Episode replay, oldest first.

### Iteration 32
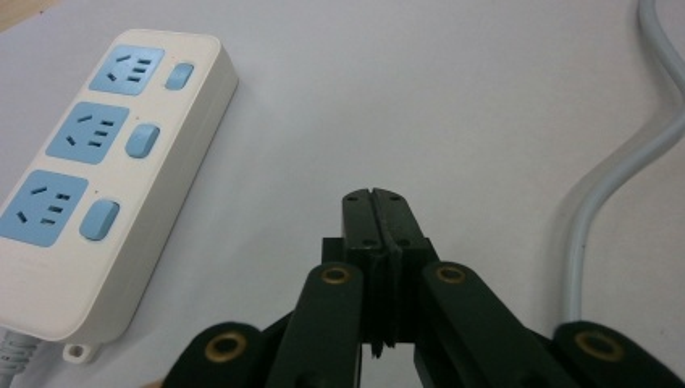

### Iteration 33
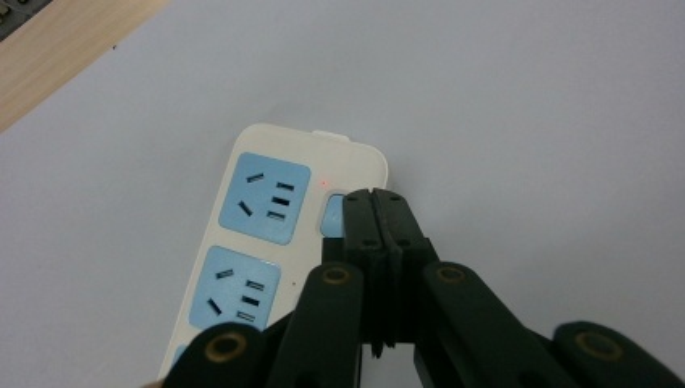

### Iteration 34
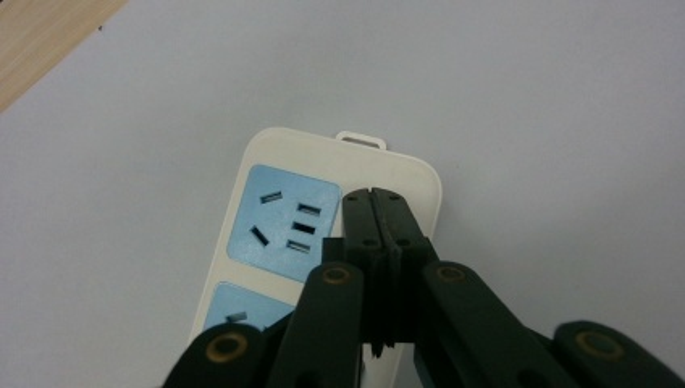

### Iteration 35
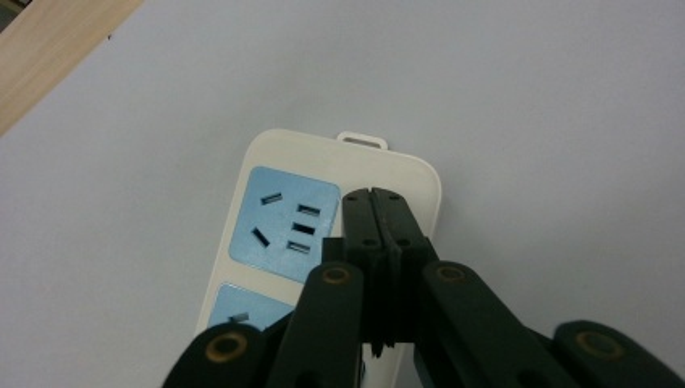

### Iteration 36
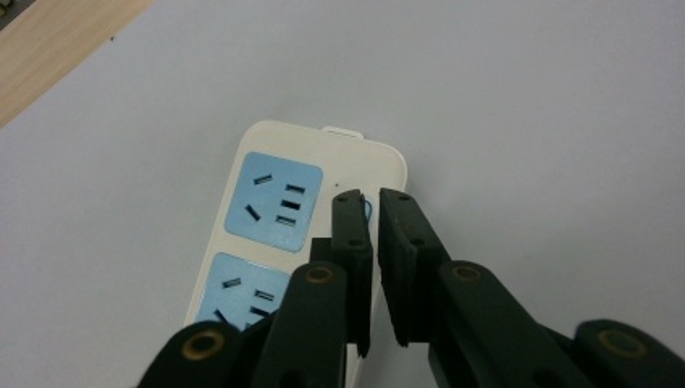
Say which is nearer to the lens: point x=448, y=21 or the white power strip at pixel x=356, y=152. The white power strip at pixel x=356, y=152.
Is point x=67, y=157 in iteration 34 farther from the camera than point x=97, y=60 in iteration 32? No.
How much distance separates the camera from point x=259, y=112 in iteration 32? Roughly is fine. 21 centimetres.
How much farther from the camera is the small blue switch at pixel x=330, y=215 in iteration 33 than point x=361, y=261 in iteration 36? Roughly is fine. 7 centimetres.
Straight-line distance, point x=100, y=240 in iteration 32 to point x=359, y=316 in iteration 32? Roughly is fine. 14 centimetres.
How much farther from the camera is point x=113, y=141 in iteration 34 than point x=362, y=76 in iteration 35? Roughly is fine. 2 centimetres.
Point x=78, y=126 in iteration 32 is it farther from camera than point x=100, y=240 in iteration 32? Yes.
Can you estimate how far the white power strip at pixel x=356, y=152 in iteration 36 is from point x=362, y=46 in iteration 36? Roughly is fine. 7 centimetres.
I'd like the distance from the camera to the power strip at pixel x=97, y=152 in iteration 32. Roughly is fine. 17 centimetres.
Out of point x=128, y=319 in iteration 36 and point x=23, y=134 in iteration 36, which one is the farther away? Point x=23, y=134 in iteration 36.
